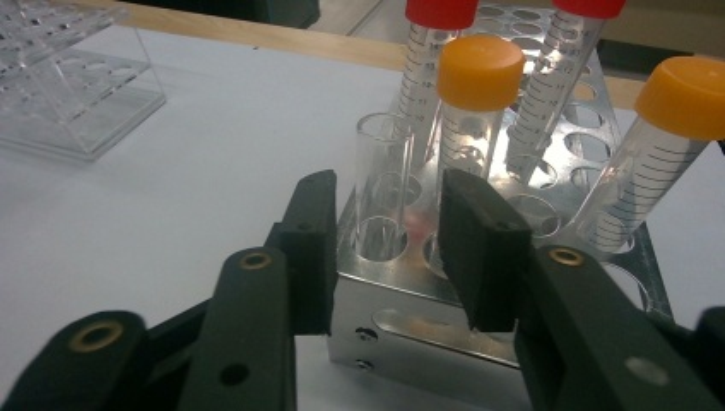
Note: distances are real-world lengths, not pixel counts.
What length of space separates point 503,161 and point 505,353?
7.3 cm

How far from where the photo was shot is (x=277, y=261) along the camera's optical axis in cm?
7.0

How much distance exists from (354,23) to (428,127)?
2.22 metres

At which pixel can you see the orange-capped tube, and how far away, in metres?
(657,146), 0.091 metres

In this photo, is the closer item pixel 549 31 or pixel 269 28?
pixel 549 31

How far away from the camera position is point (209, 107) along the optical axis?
30.0 cm

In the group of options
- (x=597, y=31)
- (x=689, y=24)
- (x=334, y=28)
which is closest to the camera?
(x=597, y=31)

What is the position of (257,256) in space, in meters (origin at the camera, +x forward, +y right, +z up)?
(0.072, -0.020, -0.010)

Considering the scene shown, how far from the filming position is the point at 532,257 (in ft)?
0.23

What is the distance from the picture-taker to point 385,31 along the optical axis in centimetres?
203.5

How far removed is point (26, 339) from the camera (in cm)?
17.0

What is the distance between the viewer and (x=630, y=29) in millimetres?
1208

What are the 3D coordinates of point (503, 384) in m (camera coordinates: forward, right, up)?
(0.133, 0.051, -0.064)

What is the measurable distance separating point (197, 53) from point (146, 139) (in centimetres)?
13.5

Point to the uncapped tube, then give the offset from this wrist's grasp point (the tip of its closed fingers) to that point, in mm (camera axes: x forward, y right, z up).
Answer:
(382,184), offset (-21, -4, 12)

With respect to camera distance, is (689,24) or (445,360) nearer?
(445,360)

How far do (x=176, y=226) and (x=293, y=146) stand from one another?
9.6 cm

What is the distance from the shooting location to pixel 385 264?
114 millimetres

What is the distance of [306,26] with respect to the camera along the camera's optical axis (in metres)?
1.85
